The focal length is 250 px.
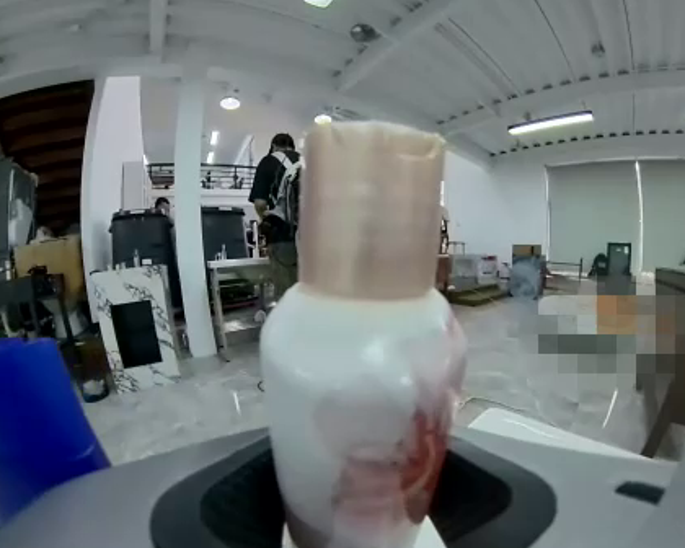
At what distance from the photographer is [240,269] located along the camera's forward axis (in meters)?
1.990

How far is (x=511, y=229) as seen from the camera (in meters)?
4.393

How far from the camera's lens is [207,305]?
1909 mm

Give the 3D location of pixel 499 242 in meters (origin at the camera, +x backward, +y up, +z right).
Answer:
(-4.595, 0.737, 3.255)

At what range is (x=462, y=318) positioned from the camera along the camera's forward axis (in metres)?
2.697

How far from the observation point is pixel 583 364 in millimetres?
1288

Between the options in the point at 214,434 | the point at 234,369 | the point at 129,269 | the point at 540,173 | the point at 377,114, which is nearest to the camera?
the point at 214,434

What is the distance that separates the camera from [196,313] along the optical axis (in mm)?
1856

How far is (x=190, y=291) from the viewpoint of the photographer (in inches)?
72.00

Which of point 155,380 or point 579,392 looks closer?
point 579,392

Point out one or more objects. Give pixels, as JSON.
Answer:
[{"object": "bottle", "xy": [361, 418]}]

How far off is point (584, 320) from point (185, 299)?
3.349 metres

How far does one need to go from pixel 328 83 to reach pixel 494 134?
117.80 inches

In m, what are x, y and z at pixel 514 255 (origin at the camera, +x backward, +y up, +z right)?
(-4.231, 0.449, 3.357)

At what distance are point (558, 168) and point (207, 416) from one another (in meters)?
6.123

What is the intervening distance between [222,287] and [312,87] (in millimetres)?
2284

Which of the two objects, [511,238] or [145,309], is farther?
[511,238]

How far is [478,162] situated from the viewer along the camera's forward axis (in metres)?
4.301
